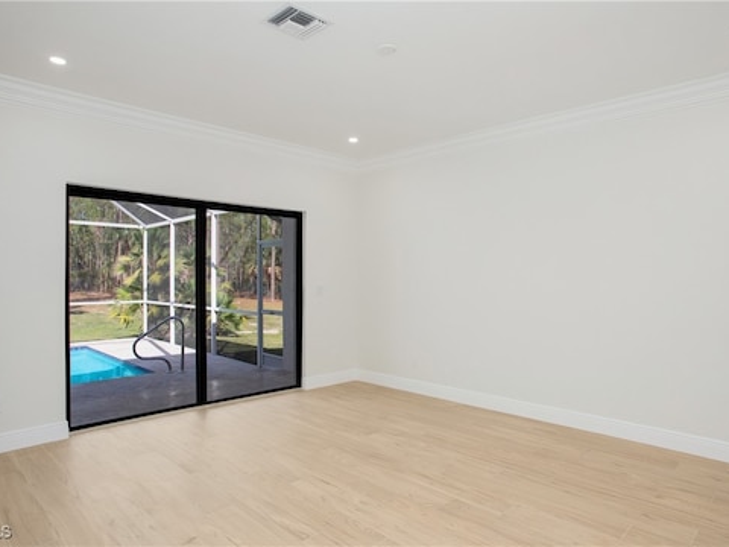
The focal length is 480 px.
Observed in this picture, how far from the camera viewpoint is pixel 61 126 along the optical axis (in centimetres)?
428

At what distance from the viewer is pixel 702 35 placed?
285cm

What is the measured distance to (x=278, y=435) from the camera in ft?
13.9

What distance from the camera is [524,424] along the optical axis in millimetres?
4384

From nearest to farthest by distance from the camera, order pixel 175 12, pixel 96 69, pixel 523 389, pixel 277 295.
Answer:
pixel 175 12, pixel 96 69, pixel 523 389, pixel 277 295

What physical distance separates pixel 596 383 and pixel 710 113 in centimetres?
238

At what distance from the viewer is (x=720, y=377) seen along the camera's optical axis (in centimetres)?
342

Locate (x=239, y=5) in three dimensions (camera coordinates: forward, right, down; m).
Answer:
(2.79, -0.69, -1.50)

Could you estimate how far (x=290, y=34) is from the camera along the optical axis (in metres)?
3.08

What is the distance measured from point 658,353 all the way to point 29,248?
203 inches

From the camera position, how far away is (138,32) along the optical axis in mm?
3152

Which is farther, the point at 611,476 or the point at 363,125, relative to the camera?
the point at 363,125

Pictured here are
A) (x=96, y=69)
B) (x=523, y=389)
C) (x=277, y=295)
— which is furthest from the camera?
(x=277, y=295)

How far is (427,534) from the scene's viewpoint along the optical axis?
2561mm

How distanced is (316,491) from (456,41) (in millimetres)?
3026

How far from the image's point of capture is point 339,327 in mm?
6259

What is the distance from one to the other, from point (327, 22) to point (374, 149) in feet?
9.58

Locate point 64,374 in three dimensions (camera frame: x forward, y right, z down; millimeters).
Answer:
(4267, -2474, 839)

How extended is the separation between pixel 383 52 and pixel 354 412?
3332 millimetres

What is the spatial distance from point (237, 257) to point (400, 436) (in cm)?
275

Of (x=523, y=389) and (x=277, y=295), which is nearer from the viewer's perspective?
(x=523, y=389)

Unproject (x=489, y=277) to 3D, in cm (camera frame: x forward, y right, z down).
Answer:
(498, 132, 4)

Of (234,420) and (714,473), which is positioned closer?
(714,473)
